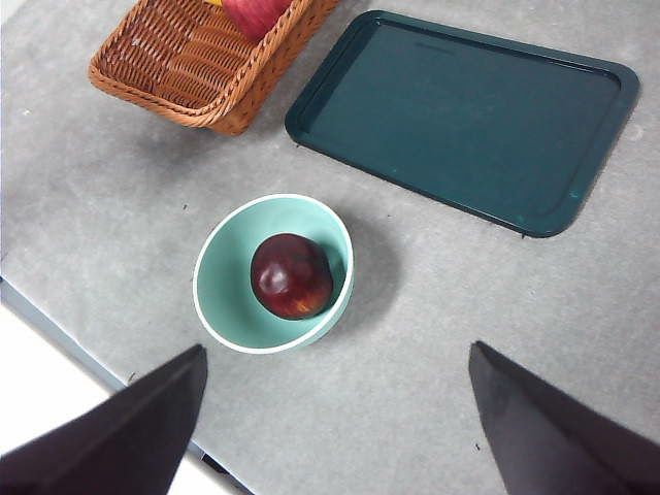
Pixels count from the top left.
Before I go further, how long is the dark green tray at (463, 113) in centimeters? 27.1 centimeters.
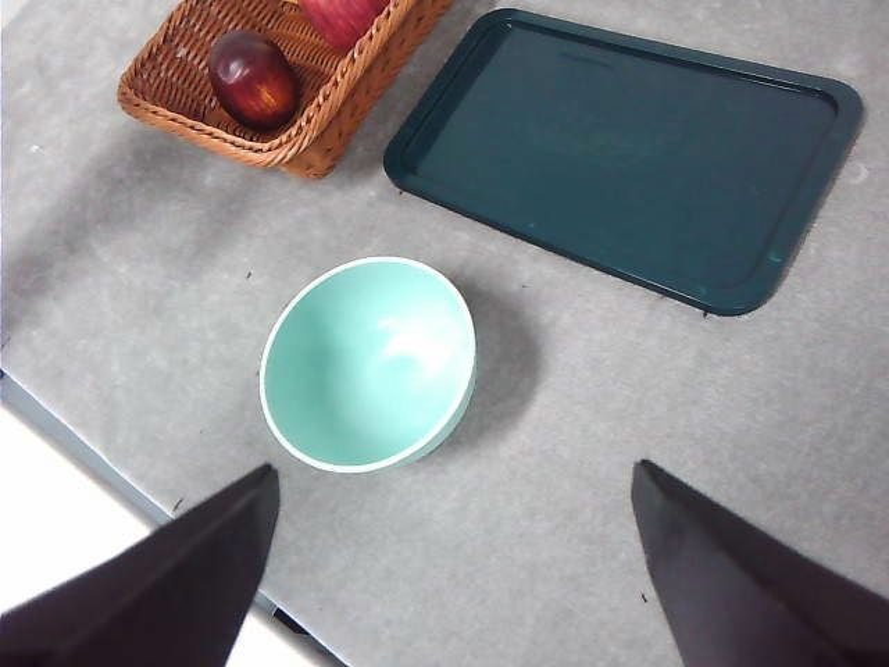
Before I go further, how long is the dark tray at (625, 146) in centimeters? 27.1 centimeters.
